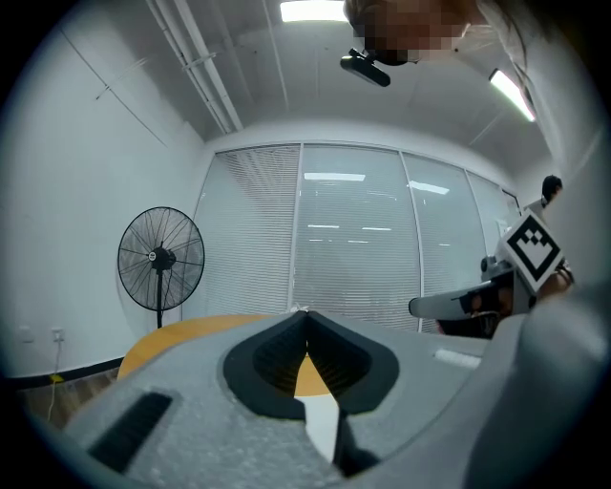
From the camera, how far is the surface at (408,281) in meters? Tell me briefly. About 1.01 m.
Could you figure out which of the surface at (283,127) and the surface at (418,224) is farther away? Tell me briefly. the surface at (283,127)
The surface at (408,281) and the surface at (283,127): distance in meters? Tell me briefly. It comes to 2.07 m.
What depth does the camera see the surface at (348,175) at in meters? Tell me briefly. About 1.25 m from the camera.
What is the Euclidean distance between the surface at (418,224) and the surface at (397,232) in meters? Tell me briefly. roughly 0.25 m
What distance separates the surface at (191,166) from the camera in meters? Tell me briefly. Looks like 1.31 m.
